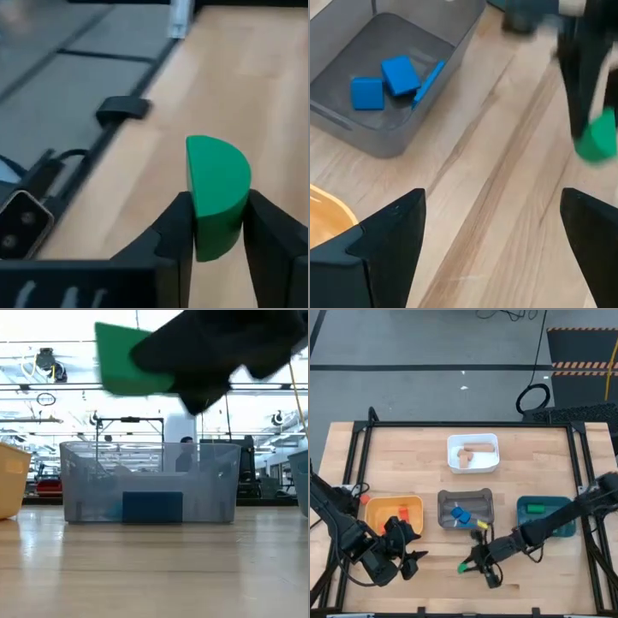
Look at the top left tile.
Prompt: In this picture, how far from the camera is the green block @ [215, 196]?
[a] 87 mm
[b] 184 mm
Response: a

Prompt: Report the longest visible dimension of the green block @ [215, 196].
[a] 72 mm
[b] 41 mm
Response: b

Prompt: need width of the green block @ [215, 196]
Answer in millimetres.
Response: 17 mm

